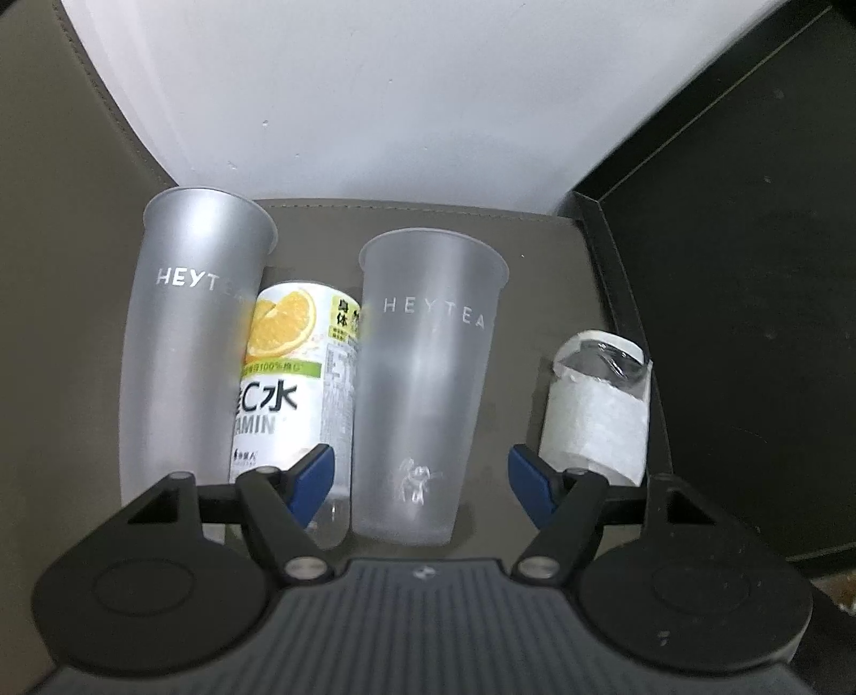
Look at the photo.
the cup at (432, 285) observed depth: 191 mm
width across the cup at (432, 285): 65 mm
